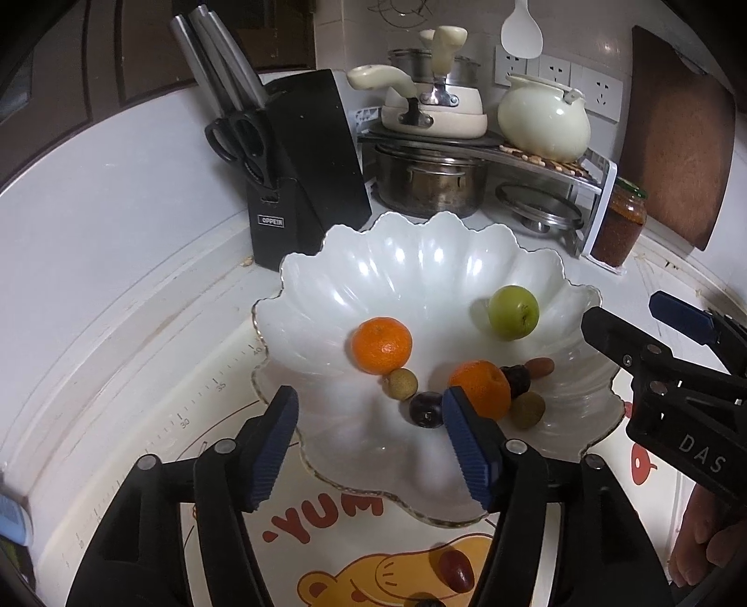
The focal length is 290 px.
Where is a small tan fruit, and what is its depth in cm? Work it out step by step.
Location: (400, 384)
Edges: (385, 392), (416, 377)
Size in the image = √((416 - 385)² + (392 - 377)²) = 34 px
Real size ≈ 2.5 cm
Depth = focal length × real size / size in the image = 290 × 2.5 / 34 = 21.3 cm
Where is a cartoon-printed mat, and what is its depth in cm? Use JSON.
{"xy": [327, 518], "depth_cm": 15.5}
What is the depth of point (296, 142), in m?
0.232
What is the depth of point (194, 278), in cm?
30.5
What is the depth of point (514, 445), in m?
0.073
